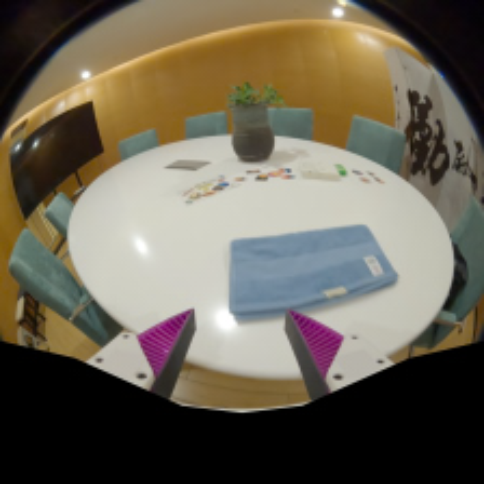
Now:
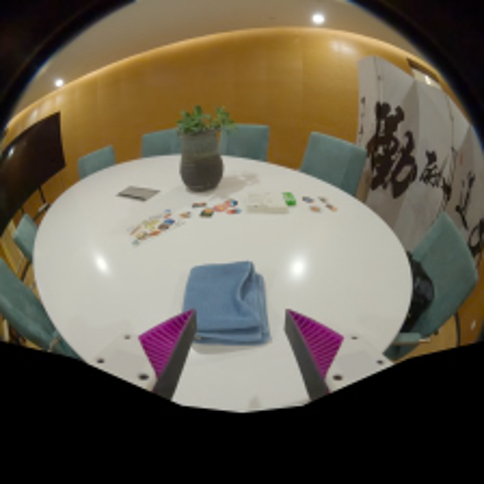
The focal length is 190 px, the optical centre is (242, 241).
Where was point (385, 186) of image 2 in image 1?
[424, 172]
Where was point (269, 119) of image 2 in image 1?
[310, 106]
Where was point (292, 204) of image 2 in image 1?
[343, 174]
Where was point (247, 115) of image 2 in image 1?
[288, 101]
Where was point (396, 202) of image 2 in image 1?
[434, 189]
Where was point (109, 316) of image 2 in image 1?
[155, 267]
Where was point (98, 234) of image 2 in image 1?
[146, 198]
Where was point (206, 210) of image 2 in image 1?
[260, 175]
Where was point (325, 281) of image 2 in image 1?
[381, 240]
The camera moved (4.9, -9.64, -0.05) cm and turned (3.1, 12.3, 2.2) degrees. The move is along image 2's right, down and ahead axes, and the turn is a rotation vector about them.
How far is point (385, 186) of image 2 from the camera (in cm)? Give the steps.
Same point in image 1: (424, 172)
Lens distortion: too large to triangulate
Depth by eye ≈ 114.5 cm
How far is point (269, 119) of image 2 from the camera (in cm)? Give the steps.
Same point in image 1: (310, 106)
Lens distortion: too large to triangulate
Depth by eye ≈ 233.6 cm
